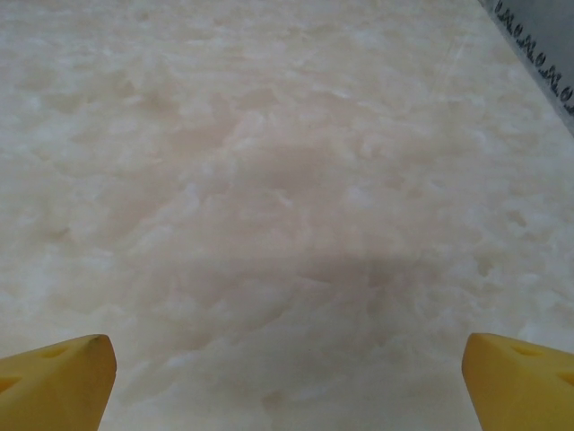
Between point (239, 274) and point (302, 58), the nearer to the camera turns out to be point (239, 274).
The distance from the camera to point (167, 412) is 6.7 inches.
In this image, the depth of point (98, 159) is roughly 10.2 inches.
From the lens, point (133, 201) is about 9.4 inches away.
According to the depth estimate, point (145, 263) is 8.4 inches from the camera.
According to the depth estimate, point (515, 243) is 8.9 inches from the camera.
